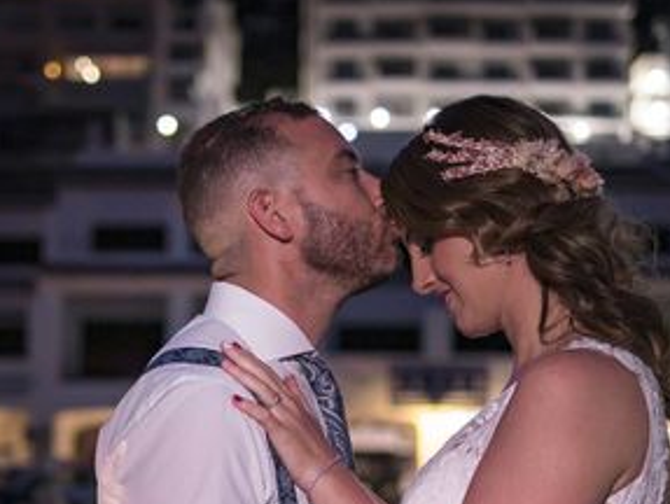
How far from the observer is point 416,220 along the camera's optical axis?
9.15 ft

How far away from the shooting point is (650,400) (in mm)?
2655

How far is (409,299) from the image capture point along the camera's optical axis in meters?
36.9

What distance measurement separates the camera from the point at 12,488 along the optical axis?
16.9 metres

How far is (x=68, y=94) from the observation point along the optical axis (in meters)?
62.0

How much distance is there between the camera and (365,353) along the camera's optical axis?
35894mm

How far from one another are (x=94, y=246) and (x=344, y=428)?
36.2 metres

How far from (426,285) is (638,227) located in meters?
0.40

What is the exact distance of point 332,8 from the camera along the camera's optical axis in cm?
6960

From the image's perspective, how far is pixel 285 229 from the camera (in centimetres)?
280

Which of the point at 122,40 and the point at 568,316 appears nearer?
the point at 568,316

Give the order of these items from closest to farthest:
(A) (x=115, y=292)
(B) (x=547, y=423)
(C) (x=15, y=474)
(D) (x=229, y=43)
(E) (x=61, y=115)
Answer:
(B) (x=547, y=423)
(C) (x=15, y=474)
(A) (x=115, y=292)
(E) (x=61, y=115)
(D) (x=229, y=43)

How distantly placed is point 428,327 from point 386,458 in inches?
143

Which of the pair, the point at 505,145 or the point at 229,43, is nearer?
the point at 505,145

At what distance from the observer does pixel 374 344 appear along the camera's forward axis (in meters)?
36.2

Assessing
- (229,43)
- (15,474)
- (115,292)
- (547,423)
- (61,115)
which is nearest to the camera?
(547,423)

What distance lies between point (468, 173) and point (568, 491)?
598 mm

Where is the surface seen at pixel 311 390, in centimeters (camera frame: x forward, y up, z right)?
(283, -25, -4)

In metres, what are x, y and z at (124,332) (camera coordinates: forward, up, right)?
(37.03, -1.93, -5.05)

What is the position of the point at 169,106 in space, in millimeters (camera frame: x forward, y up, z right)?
(63719, 5984, -6803)

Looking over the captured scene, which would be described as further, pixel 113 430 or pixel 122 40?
pixel 122 40

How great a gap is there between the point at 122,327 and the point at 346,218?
114 feet

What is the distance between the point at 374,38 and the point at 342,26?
5.08 feet
